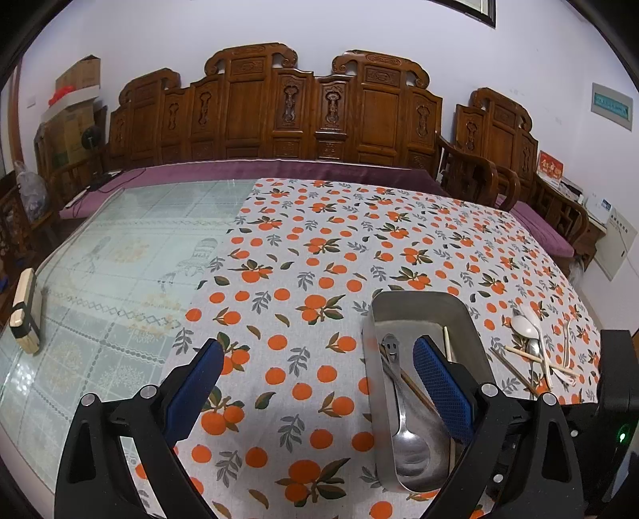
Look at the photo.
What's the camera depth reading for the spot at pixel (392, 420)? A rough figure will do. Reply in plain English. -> From the viewpoint of this photo, the spot at pixel (392, 420) is 8 inches away.
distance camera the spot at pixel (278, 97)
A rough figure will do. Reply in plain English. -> Looking through the camera, the spot at pixel (278, 97) is about 40 inches away.
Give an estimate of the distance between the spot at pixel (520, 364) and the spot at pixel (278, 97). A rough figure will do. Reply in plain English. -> As the crow flies, the spot at pixel (520, 364) to the spot at pixel (278, 97) is 54 inches.
